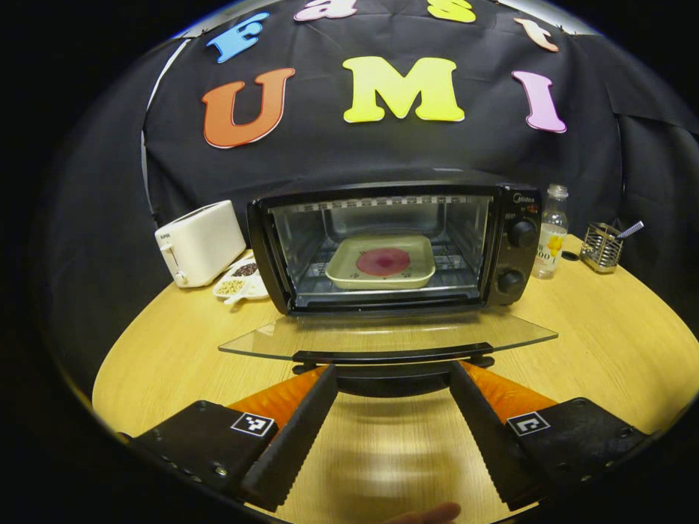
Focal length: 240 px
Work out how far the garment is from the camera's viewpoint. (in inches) This photo doesn't show any garment.
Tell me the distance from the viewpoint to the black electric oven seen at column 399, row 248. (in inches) It's about 14.4 in away.
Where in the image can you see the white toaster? column 201, row 242
